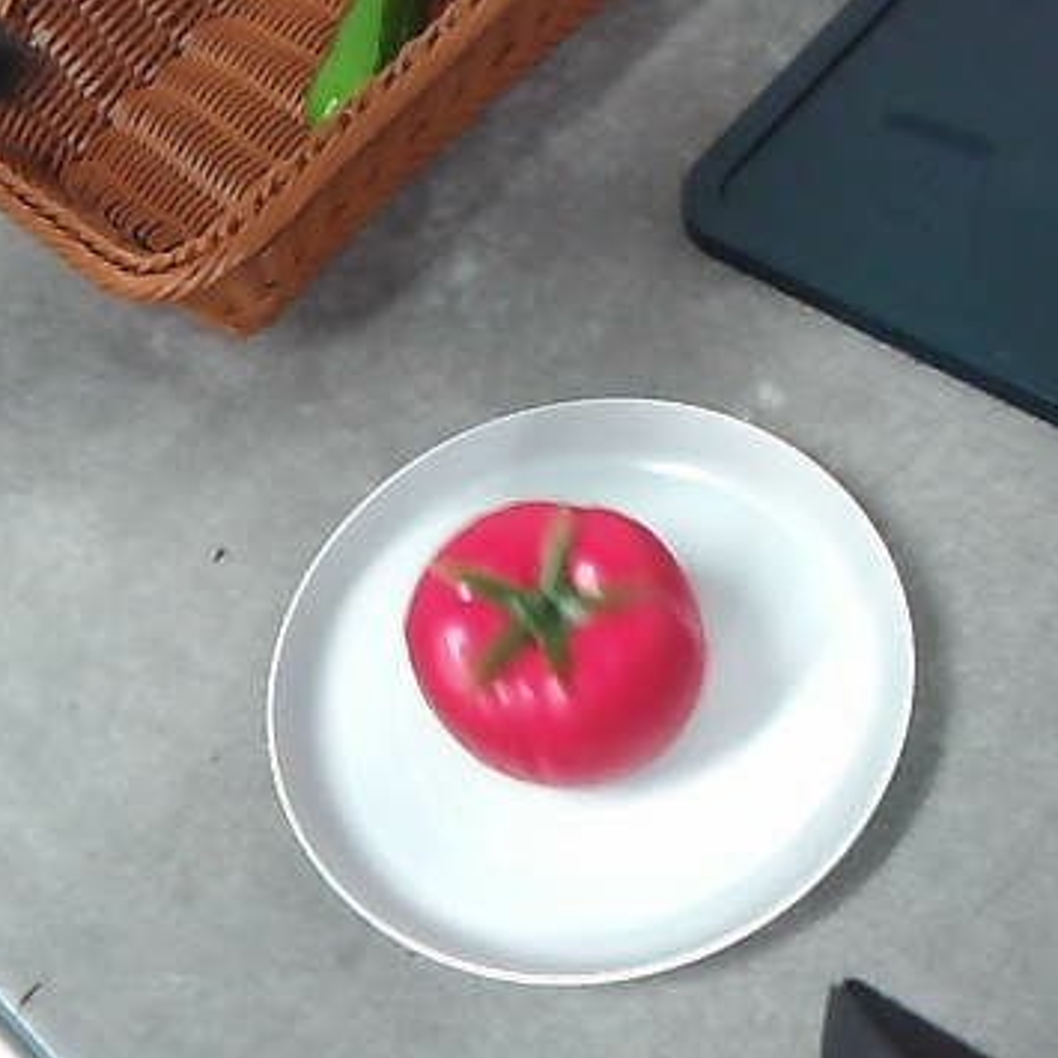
If the length of the tomato at pixel x=555, y=633 is found by multiplying the length of the round white plate at pixel x=636, y=874 by some factor, would a factor bigger than 1 be wrong?
[A] yes
[B] no
[A] yes
If the round white plate at pixel x=636, y=874 and the tomato at pixel x=555, y=633 were each laid flat in a case, which would need the longer case, the tomato at pixel x=555, y=633 or the round white plate at pixel x=636, y=874?
[A] the tomato
[B] the round white plate
[B] the round white plate
Which side edge of the image, right or left, would the brown woven wicker basket at pixel x=150, y=150 reach first if pushed sideways along the shortest route out?
[A] left
[B] right
[A] left
